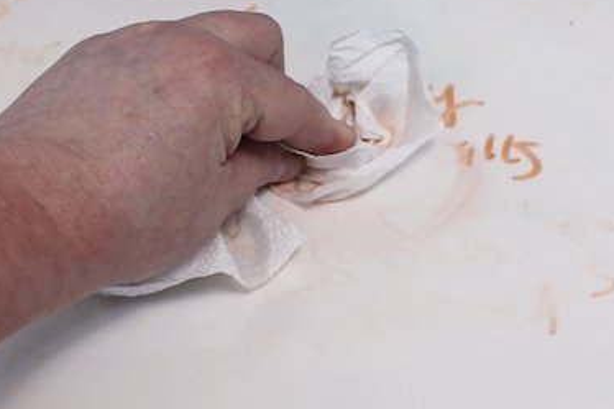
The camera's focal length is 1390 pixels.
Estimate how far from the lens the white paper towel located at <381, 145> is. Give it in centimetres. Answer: 68 cm
